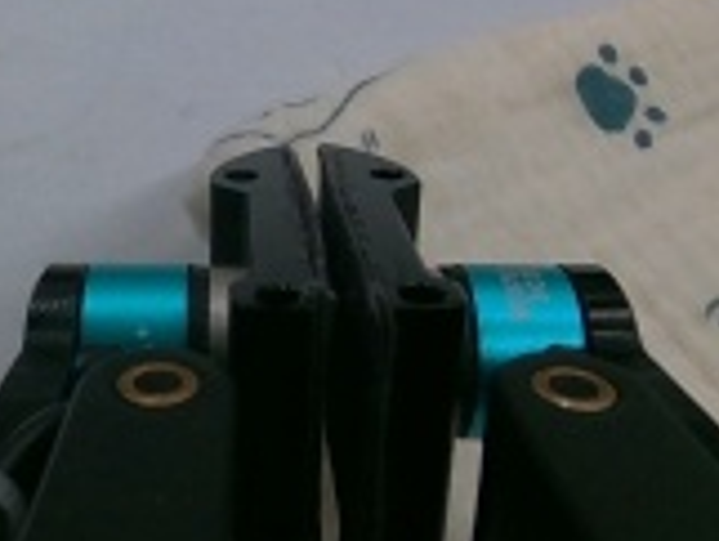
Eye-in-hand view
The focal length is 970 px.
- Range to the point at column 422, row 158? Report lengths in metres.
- approx. 0.148 m
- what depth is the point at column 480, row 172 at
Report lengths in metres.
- approx. 0.150 m
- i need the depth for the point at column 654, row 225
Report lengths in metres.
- approx. 0.152 m
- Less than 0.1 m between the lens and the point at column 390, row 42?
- no
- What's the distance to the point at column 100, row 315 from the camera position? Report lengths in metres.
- approx. 0.082 m
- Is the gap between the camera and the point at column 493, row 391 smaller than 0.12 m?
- yes
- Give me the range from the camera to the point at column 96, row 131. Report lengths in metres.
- approx. 0.137 m
